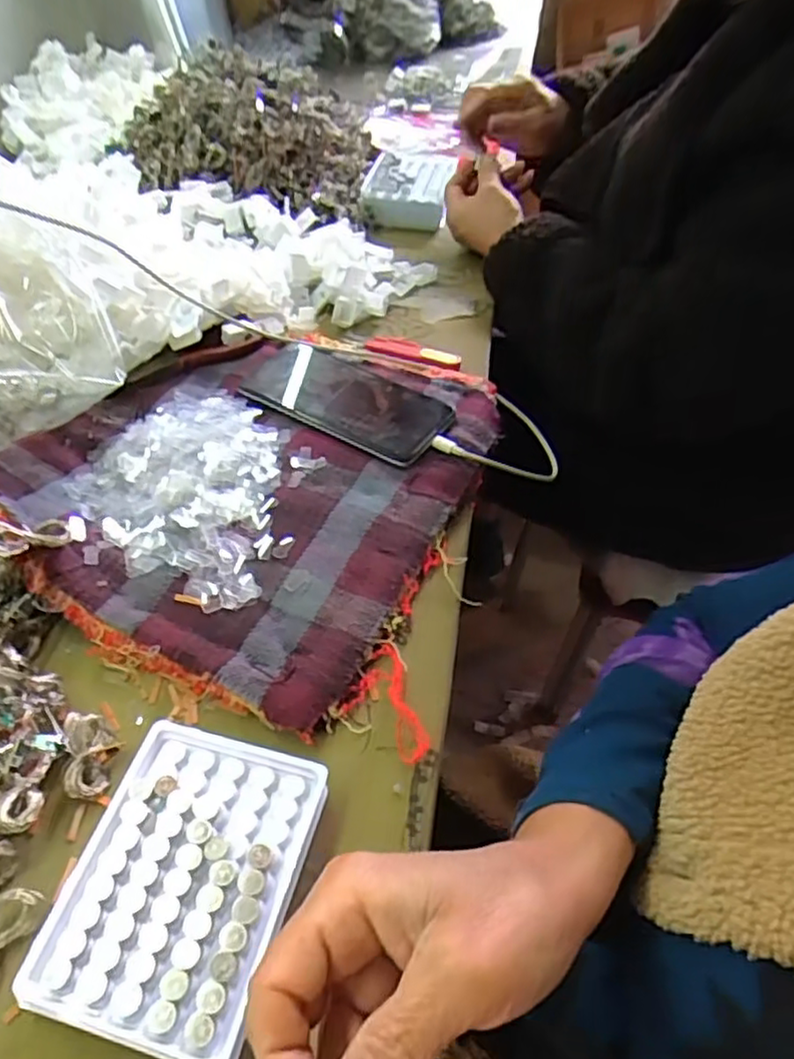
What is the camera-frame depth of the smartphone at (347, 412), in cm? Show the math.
Edge pixels: (261, 364), (433, 440)
True span across the view ≈ 14.5 cm
Apparent span = √((433 - 261)² + (440 - 364)²) = 188 px
Focal length ≈ 690 px
Distance from the camera = focal length · true span / apparent span = 690 · 14.5 / 188 = 53.2 cm
